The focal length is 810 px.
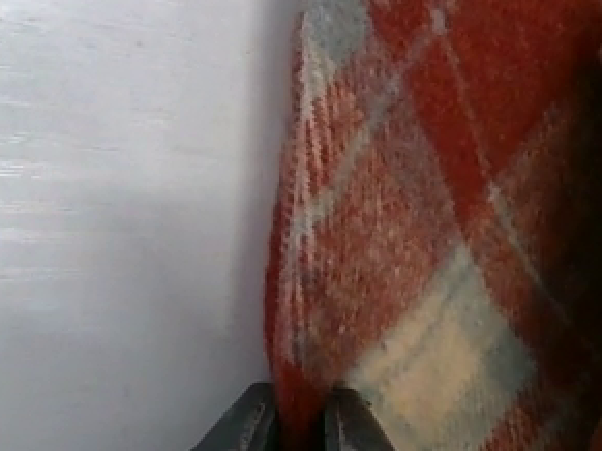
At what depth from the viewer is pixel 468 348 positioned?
0.148m

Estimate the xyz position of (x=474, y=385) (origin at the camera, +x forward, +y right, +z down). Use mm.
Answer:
(151, 33, 30)

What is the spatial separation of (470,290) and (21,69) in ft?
0.271

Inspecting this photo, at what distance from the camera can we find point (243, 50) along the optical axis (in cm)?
12.5

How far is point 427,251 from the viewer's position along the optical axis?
0.139 meters

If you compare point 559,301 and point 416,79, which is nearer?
point 416,79

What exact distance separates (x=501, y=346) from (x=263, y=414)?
52mm

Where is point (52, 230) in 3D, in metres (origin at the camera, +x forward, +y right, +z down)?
(0.116, -0.035, 0.001)

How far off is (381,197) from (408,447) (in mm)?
49

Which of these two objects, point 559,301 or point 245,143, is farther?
point 559,301

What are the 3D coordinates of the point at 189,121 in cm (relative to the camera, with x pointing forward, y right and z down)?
(12.3, -1.6, -1.5)

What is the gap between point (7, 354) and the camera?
0.385 feet

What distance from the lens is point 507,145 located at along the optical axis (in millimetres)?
141

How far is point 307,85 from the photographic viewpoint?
123 millimetres

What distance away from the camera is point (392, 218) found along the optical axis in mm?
134

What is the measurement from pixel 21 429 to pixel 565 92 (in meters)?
0.107

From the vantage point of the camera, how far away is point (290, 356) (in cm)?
13.0

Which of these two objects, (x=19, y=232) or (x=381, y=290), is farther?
(x=381, y=290)

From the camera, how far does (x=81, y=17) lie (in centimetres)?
11.2

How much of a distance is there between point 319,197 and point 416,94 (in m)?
0.023

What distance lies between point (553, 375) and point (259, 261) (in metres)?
0.064
